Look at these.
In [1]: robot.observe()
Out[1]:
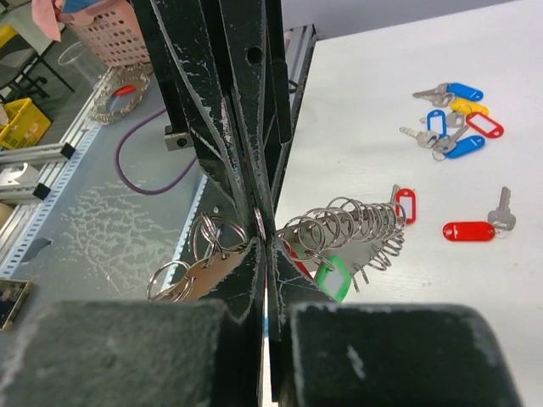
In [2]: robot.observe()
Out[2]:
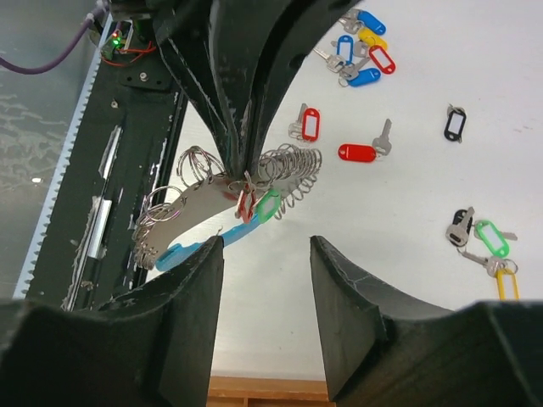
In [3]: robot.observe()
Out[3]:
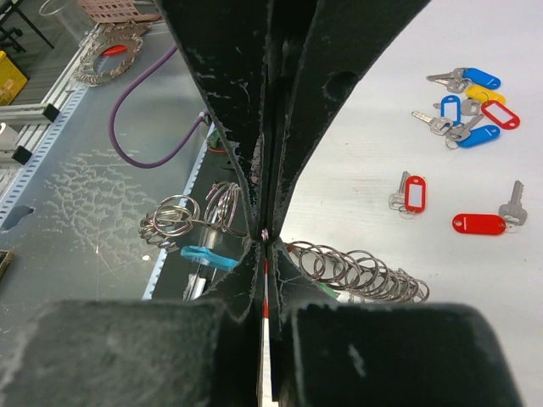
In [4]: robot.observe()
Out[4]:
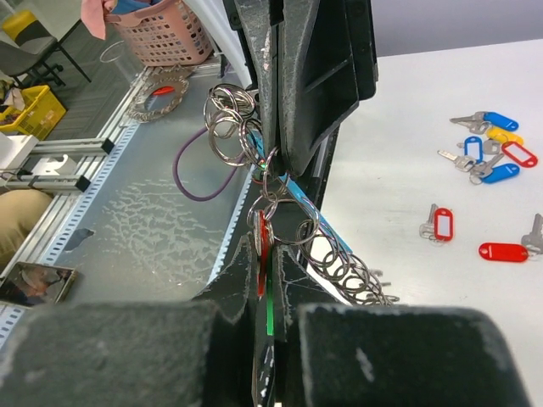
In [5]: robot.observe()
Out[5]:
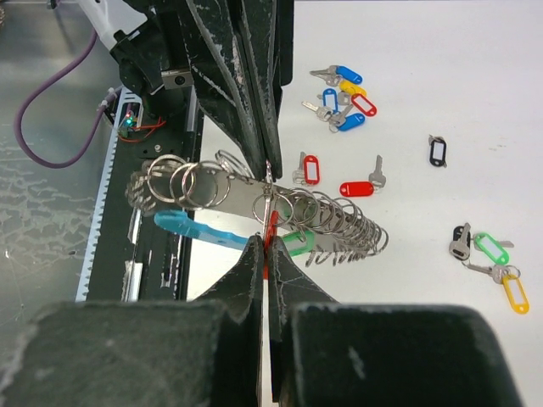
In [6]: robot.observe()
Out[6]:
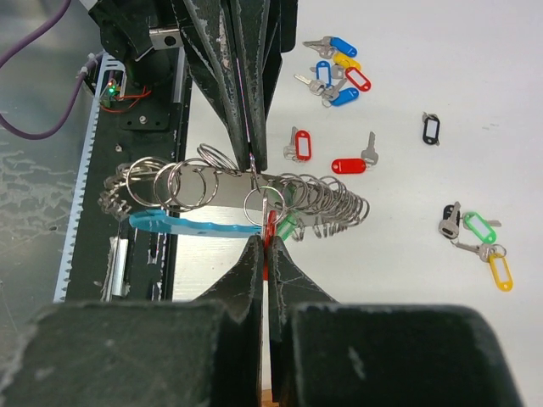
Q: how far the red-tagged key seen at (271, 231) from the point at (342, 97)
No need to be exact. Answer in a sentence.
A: They're about 41 cm apart.
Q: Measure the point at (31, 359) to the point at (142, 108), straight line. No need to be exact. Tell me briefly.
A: Estimated: 49 cm.
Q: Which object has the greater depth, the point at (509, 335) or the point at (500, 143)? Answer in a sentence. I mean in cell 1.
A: The more distant is the point at (500, 143).
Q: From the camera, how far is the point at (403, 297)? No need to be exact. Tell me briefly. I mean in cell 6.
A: Somewhere near 41 cm.
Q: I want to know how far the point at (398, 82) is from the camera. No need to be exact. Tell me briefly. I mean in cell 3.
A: About 47 cm.
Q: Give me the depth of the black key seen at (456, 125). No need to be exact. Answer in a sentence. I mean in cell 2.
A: That's 44 cm.
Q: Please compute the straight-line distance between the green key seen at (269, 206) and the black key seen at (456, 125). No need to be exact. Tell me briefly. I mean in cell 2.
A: Approximately 33 cm.
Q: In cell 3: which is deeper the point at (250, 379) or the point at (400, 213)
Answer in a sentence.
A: The point at (400, 213) sits farther back.
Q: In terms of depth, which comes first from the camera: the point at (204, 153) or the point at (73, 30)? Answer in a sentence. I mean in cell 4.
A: Pretty sure it's the point at (204, 153).
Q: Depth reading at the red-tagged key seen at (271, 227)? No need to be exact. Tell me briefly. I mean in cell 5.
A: Depth: 15 cm.
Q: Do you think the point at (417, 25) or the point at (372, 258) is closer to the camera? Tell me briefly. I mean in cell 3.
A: the point at (372, 258)
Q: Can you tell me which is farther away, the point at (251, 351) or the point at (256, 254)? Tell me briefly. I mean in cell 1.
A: the point at (256, 254)
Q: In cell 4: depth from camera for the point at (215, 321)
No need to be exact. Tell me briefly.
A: Looks like 3 cm.
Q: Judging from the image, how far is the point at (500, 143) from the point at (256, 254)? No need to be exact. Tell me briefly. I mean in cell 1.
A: About 40 cm.
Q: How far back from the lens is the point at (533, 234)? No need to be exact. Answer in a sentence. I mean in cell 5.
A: The depth is 45 cm.
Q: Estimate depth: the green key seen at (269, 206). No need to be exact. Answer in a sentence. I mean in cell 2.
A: I'd estimate 25 cm.
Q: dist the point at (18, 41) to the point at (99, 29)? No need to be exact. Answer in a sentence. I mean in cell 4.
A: It comes to 350 cm.
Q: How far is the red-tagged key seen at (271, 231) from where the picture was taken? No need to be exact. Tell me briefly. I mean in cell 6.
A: Approximately 15 cm.
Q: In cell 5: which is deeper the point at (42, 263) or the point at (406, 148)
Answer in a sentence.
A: The point at (406, 148) is more distant.
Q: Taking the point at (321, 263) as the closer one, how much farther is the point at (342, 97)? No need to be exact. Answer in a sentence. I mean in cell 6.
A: It's 8 cm deeper.
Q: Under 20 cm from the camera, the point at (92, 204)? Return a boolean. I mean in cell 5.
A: false
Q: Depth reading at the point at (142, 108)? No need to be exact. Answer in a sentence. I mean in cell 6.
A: Its depth is about 47 cm.
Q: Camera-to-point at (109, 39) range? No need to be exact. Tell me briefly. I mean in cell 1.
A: Maybe 78 cm.
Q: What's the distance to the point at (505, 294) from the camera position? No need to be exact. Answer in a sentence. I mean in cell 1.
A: It's roughly 31 cm from the lens.
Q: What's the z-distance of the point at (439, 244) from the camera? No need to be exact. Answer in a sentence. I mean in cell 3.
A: The depth is 35 cm.
